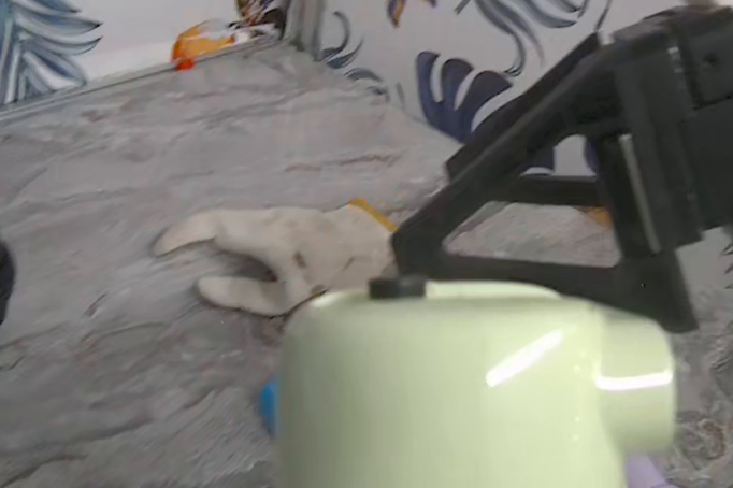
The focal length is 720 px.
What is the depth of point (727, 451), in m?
0.516
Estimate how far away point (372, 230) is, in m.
0.590
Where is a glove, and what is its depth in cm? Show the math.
Pixel: (320, 250)
Edges: (271, 209), (279, 315)
Size in the image = √((279 - 271)² + (315 - 209)²) = 106 px
Actual size ≈ 8.0 cm
Depth = focal length · actual size / size in the image = 720 · 8.0 / 106 = 54.3 cm
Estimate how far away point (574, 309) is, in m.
0.071
